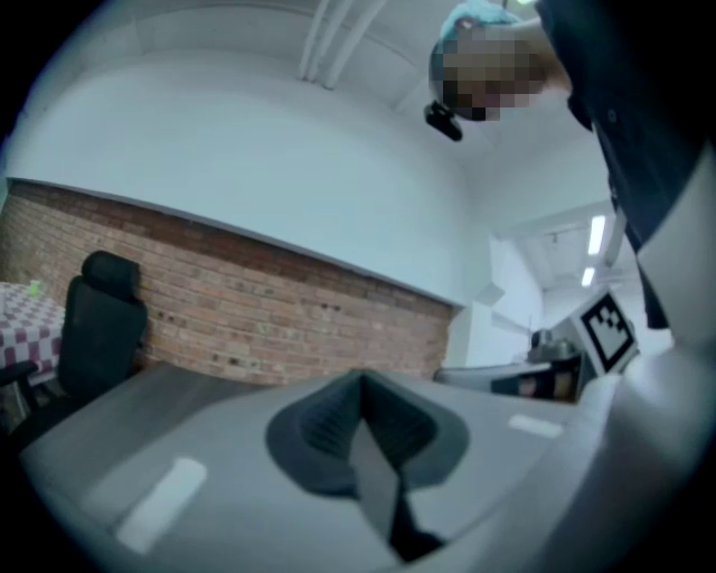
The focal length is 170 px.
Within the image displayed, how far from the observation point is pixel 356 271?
2.950ft

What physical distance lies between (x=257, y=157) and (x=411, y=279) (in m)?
1.042

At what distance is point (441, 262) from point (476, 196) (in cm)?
106.3

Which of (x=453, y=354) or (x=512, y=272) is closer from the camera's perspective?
(x=453, y=354)

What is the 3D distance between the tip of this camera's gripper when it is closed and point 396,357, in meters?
1.046

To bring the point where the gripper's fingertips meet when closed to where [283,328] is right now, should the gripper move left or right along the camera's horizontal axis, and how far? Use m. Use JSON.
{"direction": "left", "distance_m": 0.372}

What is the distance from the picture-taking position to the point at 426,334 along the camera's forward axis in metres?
1.194

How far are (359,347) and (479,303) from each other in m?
1.100

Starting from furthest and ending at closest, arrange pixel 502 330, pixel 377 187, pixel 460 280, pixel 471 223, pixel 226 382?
pixel 502 330 → pixel 471 223 → pixel 460 280 → pixel 377 187 → pixel 226 382

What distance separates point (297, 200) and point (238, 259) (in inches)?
15.00

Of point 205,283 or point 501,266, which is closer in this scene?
point 205,283

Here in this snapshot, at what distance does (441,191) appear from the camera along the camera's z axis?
1.250 m

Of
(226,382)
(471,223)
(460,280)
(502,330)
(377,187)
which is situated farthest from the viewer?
(502,330)

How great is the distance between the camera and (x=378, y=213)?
904mm

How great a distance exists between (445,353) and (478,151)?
2184 millimetres

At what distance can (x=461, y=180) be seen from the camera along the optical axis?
1.494 meters

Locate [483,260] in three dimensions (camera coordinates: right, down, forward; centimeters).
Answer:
(102.3, -22.9, 119.8)

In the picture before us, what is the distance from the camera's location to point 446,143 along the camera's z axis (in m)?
1.401

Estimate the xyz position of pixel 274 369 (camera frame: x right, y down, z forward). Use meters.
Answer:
(-0.408, 0.394, 0.709)

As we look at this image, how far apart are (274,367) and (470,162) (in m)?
2.683

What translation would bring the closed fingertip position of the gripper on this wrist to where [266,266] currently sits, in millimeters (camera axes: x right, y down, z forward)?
(-449, -153, 627)

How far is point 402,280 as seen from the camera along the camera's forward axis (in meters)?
0.940

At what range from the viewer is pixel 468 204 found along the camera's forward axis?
4.856 ft

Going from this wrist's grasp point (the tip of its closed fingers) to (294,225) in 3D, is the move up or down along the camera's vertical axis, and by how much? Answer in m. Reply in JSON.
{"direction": "up", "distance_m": 0.327}

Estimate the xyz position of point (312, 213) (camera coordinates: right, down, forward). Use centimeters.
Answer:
(-21.8, -34.7, 72.7)

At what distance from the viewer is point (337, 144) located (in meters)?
0.817

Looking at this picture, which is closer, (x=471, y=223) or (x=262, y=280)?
(x=262, y=280)
